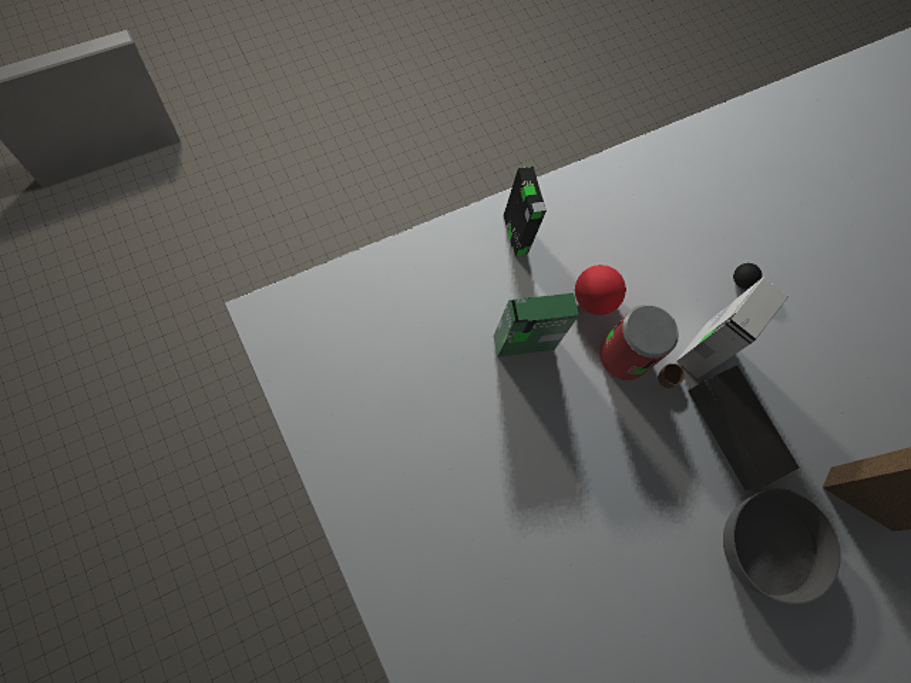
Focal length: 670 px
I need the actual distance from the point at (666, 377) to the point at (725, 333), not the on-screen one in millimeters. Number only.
136
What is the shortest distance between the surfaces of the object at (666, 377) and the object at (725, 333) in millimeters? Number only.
14
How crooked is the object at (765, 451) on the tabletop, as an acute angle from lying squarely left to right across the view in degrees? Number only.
65
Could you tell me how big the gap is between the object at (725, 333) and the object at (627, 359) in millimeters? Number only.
40
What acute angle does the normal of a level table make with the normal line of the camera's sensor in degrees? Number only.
20
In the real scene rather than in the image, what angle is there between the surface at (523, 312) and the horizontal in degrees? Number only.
0
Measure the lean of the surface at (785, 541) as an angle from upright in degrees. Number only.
90
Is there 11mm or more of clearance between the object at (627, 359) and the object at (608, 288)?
yes
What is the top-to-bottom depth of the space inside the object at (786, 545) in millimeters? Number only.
42
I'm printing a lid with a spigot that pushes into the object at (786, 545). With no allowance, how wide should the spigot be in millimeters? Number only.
137
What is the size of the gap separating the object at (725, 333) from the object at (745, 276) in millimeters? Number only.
74
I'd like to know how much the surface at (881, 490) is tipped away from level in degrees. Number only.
90
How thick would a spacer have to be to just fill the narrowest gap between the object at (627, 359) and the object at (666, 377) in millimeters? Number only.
16
